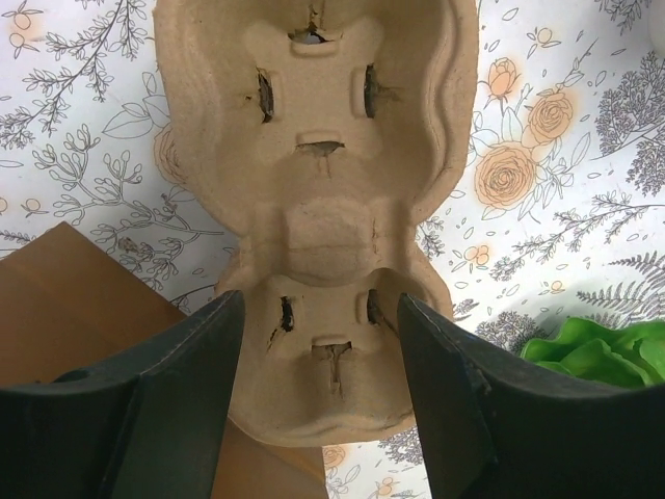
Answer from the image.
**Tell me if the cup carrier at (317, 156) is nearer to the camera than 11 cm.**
No

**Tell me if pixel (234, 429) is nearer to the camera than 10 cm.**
No

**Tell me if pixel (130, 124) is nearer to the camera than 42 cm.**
Yes

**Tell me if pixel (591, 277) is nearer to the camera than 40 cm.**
Yes

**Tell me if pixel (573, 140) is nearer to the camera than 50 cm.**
Yes

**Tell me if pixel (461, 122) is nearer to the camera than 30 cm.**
Yes

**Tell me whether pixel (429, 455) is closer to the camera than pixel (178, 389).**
No

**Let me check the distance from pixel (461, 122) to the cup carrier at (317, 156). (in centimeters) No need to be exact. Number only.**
6

